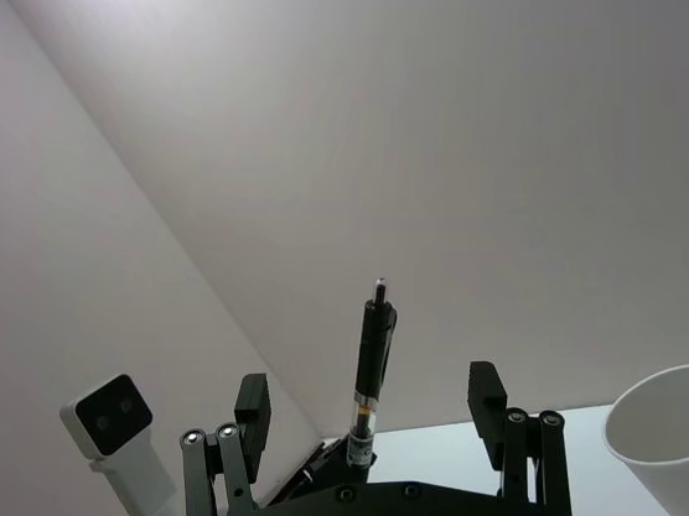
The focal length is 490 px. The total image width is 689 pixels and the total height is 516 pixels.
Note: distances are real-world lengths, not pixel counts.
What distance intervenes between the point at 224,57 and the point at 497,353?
1.607 feet

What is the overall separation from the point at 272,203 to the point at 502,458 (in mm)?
572

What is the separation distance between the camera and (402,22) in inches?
17.49

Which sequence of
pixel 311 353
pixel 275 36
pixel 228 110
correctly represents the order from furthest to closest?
pixel 311 353 > pixel 228 110 > pixel 275 36

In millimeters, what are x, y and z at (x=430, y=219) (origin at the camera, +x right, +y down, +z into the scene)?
(96, -43, 543)

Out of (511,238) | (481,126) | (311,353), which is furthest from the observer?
(311,353)

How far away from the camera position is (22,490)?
60.0 cm

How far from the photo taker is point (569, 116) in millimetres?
397

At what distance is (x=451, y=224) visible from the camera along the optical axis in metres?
0.528

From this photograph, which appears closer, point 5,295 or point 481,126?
point 481,126

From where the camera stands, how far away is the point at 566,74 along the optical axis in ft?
1.253

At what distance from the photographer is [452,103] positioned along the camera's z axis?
455mm

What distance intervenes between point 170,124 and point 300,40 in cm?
31.1

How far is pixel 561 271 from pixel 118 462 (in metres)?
0.409

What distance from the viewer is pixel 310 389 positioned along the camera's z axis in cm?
90.3

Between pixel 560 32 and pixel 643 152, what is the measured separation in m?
0.115

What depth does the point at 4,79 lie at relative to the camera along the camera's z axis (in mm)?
726

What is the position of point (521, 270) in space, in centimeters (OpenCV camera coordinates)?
(18.4, 1.3, 50.3)

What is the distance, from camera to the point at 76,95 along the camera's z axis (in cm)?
80.9

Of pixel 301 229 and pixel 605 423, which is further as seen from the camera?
pixel 301 229

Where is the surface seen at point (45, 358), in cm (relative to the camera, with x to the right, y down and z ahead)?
(-39.7, 13.3, 65.6)

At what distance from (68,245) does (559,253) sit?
659 millimetres

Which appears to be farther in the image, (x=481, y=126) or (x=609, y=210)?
(x=481, y=126)
